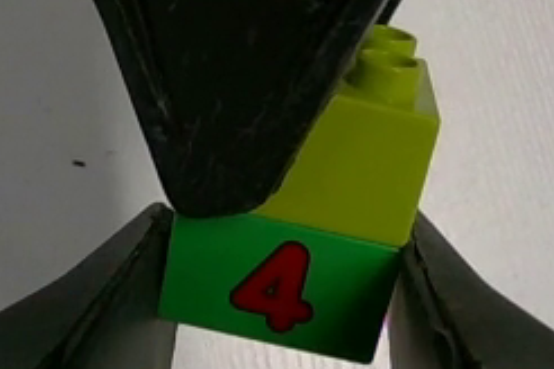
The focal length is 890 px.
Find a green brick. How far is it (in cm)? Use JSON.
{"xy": [217, 255], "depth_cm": 12.1}
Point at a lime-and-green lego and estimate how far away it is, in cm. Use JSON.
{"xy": [352, 183], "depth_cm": 11.7}
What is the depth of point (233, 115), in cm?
10.7
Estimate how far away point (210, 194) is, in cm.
11.3
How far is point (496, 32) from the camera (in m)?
0.318
